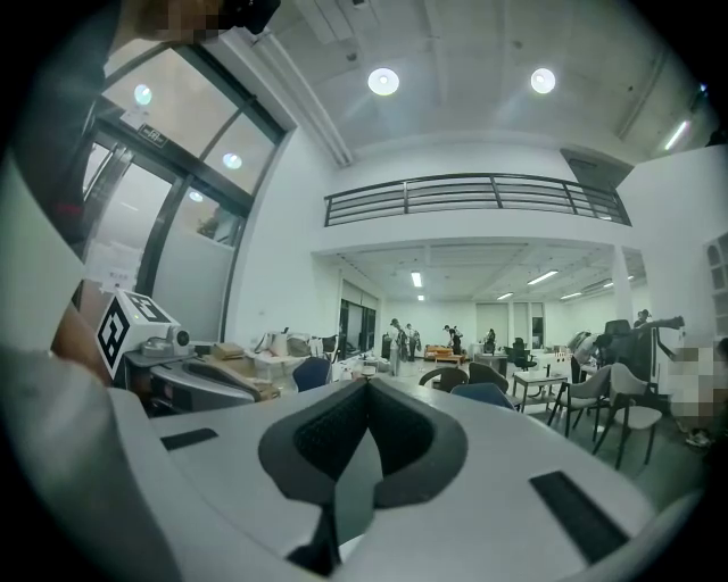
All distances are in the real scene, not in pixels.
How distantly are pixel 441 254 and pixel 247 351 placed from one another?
386.6 centimetres

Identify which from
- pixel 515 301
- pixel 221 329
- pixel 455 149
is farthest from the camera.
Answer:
pixel 515 301

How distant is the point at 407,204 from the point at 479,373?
2875 mm

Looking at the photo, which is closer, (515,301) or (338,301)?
(338,301)

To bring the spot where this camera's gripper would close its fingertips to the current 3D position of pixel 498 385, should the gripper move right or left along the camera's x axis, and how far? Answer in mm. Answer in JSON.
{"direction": "right", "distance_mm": 1225}

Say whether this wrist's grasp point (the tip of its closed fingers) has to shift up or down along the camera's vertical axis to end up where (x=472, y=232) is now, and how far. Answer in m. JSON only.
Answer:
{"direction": "up", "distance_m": 0.930}

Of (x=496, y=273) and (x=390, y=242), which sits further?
(x=496, y=273)

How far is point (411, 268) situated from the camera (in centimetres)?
447.5

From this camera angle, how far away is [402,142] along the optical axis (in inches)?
132.72

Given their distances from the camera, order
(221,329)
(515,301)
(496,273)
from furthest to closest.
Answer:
(515,301)
(496,273)
(221,329)

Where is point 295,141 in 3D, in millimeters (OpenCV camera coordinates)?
(-1422, -2915, 2641)

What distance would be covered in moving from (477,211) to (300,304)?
345.8cm

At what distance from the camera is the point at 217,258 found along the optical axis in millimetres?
1966

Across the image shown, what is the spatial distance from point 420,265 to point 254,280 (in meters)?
3.619

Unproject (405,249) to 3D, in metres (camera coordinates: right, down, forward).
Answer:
(0.800, -0.811, 3.478)

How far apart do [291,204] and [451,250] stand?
3.248 m

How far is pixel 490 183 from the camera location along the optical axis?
2.556m

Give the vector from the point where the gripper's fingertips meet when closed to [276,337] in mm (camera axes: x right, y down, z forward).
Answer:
(-1086, 538, 1802)

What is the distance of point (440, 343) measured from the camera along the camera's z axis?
21.305ft

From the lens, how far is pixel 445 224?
2537mm

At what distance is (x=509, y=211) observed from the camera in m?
2.206

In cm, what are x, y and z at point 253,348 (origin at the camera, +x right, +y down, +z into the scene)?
(-147.9, 78.0, 193.0)

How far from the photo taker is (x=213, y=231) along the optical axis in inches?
74.77

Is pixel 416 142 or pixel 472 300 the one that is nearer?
pixel 416 142

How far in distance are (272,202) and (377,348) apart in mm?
6173

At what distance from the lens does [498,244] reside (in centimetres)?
287.3

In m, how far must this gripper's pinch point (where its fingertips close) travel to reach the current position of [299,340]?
2.275
